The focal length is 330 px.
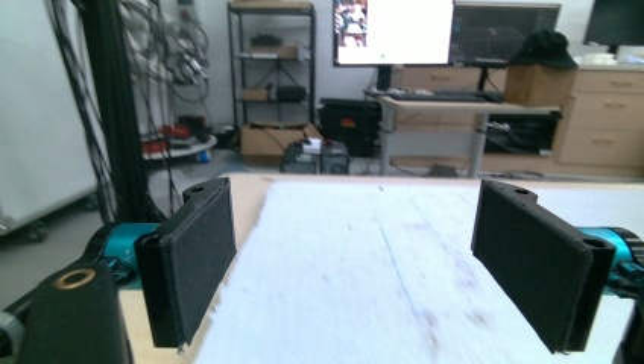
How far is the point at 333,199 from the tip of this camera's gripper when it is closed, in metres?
0.32

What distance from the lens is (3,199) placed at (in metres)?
1.48

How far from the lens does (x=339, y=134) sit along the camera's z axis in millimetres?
2875

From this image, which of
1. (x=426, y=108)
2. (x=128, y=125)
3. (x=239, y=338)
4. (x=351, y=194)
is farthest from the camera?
(x=426, y=108)

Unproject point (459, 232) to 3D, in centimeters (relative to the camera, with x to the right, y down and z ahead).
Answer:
(14.4, 5.3, 34.5)

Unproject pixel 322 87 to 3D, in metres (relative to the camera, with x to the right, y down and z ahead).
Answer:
(0.004, -0.941, 3.265)

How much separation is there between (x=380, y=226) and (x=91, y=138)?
0.89m

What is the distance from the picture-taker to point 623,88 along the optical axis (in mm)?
2495

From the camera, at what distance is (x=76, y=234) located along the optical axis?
173.7cm

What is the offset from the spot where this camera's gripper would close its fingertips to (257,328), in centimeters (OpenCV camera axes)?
(-5.2, 8.9, 10.3)

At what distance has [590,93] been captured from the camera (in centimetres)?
253.6

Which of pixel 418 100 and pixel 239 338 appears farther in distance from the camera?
pixel 418 100

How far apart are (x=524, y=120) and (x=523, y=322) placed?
9.832ft

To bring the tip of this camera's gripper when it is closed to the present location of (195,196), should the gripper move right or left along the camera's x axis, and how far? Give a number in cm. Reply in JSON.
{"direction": "left", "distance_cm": 4.4}

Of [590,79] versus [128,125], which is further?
[590,79]

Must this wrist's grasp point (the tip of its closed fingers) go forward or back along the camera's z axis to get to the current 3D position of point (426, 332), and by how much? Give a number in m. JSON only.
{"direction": "forward", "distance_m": 0.102}

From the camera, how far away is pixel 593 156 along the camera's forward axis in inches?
105.60

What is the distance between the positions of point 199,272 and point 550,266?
0.268 feet

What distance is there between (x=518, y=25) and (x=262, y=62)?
2.28m

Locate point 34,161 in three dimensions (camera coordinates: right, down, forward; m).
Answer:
(-1.419, -0.102, 1.610)

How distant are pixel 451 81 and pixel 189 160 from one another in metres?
2.24

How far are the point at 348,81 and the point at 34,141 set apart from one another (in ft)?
8.02

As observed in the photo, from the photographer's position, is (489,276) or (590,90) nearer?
(489,276)

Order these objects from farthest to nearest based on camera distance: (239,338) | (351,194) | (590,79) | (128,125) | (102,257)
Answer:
(590,79)
(128,125)
(351,194)
(239,338)
(102,257)

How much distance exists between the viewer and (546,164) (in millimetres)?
2768

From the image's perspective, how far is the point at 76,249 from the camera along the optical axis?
5.255 ft

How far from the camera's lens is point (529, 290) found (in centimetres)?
8.1
